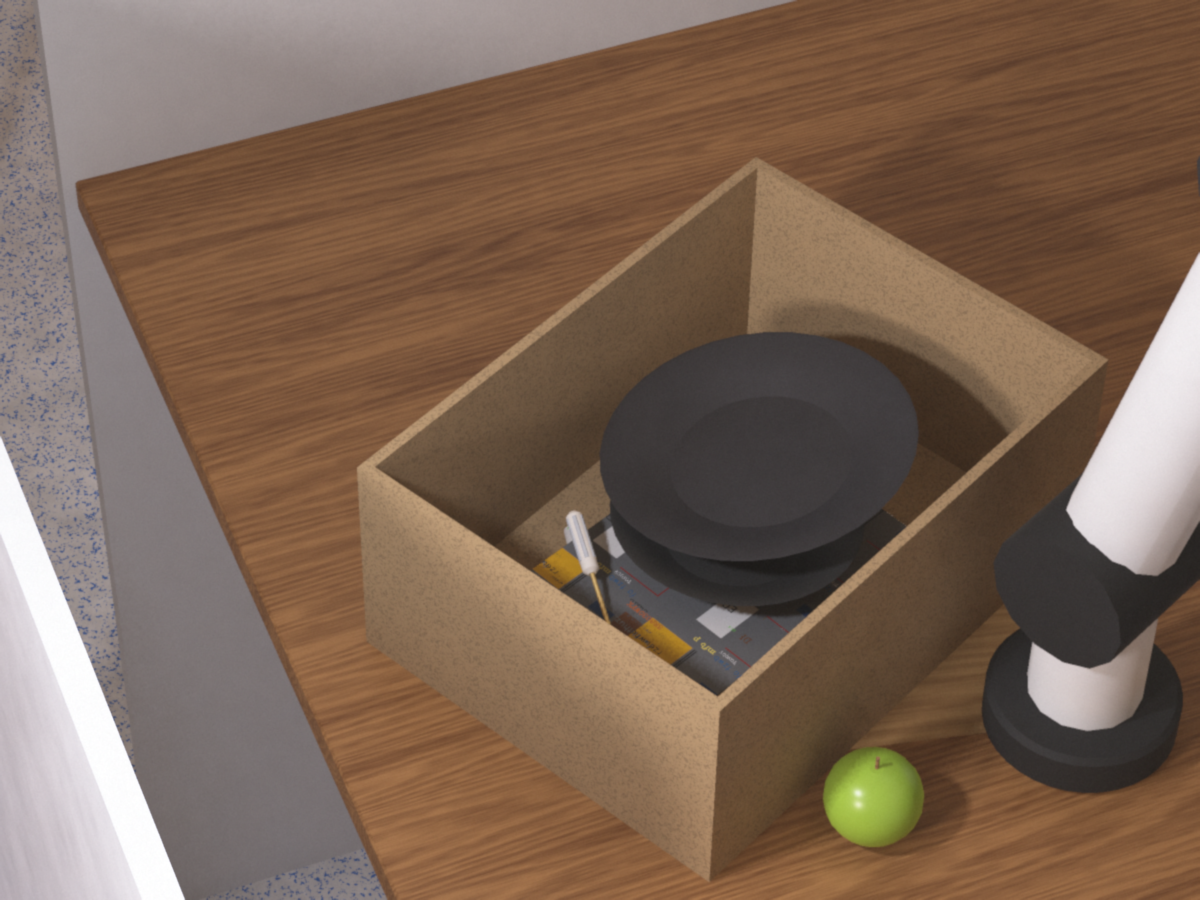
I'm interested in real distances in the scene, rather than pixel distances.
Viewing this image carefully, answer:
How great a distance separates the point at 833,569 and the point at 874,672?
7.4cm

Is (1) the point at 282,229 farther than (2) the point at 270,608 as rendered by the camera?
Yes

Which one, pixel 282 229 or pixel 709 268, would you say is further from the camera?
pixel 282 229

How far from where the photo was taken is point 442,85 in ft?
8.888

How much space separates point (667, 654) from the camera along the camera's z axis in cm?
222.7

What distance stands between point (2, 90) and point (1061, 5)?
172.5 cm

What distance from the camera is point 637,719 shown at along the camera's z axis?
2.131 meters

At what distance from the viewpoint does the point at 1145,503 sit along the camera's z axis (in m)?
2.050

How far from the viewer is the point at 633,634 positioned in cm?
223.8

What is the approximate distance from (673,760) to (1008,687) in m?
0.255

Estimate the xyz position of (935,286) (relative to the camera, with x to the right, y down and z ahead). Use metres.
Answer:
(0.227, -0.111, 2.338)

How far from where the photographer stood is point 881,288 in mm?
2379

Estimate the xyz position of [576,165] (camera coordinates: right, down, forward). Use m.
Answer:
(-0.018, -0.219, 2.652)

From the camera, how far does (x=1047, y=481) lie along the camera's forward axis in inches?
90.38

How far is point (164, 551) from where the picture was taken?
295.6 centimetres

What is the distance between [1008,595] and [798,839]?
0.208 meters

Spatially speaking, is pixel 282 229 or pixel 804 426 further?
pixel 282 229

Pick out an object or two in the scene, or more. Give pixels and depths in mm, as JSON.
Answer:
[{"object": "plate", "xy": [758, 446], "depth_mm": 2305}]
